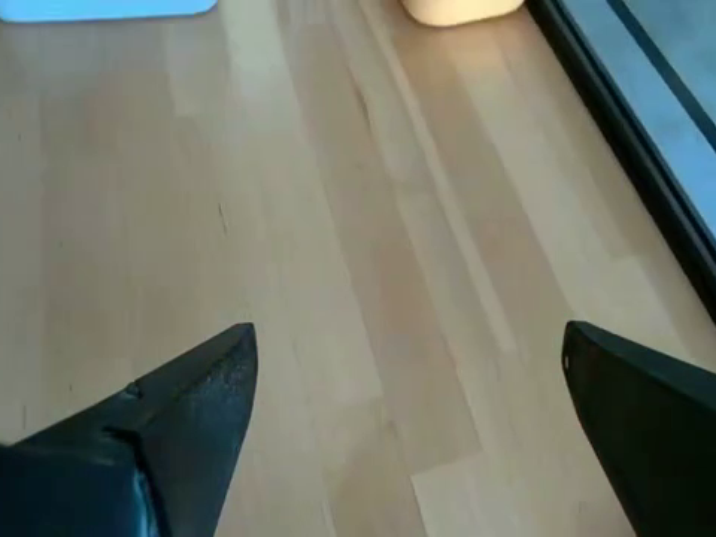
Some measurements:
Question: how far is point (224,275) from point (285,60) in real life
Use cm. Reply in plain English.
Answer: The distance from point (285,60) to point (224,275) is 20.0 cm.

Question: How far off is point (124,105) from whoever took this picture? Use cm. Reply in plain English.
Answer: Point (124,105) is at a depth of 36.2 cm.

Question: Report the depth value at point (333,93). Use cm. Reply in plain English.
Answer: In this image, the depth of point (333,93) is roughly 39.0 cm.

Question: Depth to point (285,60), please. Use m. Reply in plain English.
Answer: The depth of point (285,60) is 0.400 m.

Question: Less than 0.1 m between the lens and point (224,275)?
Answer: No

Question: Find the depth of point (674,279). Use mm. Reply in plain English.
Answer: The camera sees point (674,279) at a depth of 346 mm.

